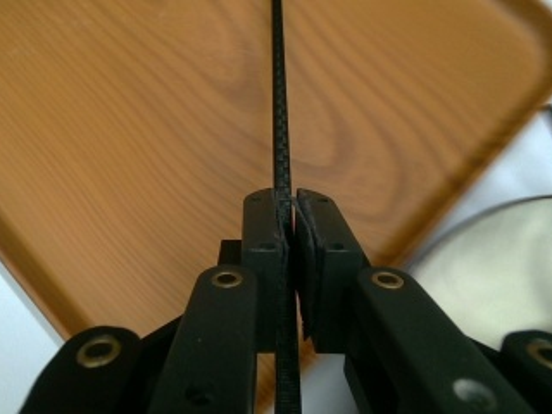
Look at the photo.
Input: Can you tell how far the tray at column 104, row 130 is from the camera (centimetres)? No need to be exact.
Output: Close to 16 centimetres.
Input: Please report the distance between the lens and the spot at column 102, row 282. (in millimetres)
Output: Around 141 millimetres.
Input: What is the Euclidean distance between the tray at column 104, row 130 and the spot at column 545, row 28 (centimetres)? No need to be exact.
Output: The distance is about 22 centimetres.
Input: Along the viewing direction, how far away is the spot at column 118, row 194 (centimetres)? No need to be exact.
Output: Around 15 centimetres.
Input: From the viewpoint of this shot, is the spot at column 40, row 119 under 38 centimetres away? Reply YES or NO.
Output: YES
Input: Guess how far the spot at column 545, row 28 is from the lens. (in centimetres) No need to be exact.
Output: The depth is 20 centimetres.
